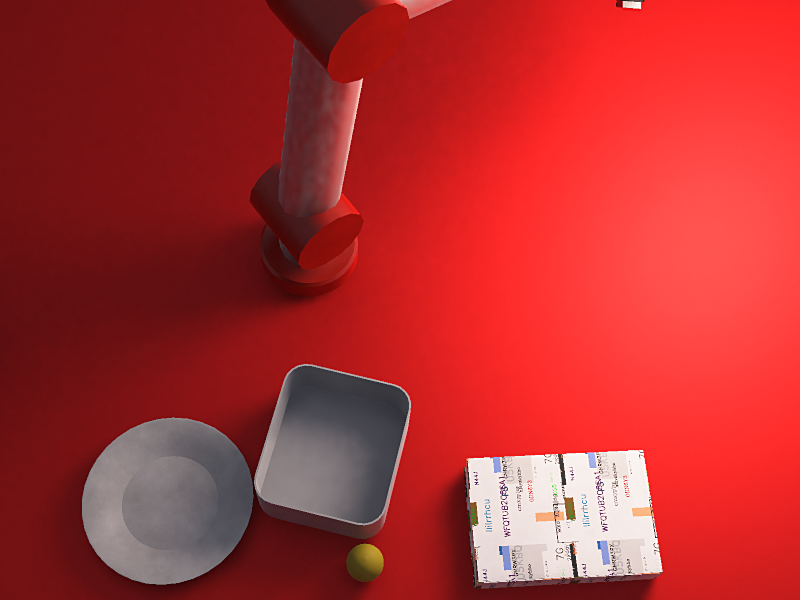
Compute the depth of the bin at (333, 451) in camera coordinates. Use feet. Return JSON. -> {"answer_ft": 4.4}
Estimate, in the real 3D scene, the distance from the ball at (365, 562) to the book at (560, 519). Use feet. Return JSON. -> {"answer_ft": 0.8}
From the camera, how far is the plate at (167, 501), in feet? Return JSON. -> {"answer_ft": 4.3}
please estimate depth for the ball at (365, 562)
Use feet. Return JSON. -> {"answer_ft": 4.1}
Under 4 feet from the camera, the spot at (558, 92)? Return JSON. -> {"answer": false}
